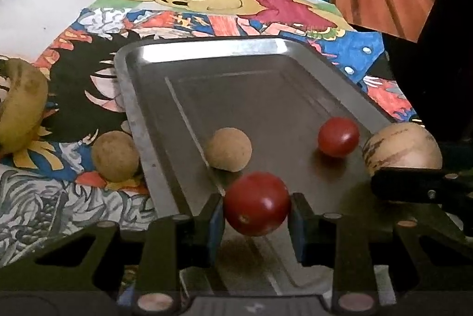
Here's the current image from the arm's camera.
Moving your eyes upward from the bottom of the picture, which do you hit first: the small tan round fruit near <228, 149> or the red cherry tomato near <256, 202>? The red cherry tomato
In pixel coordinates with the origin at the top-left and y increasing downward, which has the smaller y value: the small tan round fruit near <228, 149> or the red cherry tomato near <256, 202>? The small tan round fruit
